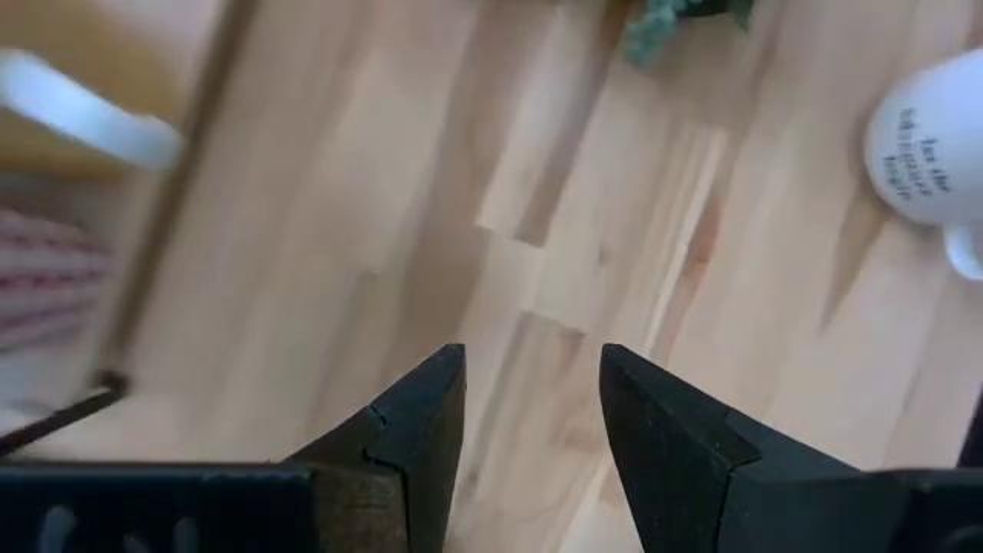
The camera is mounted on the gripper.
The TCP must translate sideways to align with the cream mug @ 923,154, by 232 mm right.
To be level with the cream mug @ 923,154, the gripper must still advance 190 mm.
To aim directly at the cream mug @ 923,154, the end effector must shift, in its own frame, up.
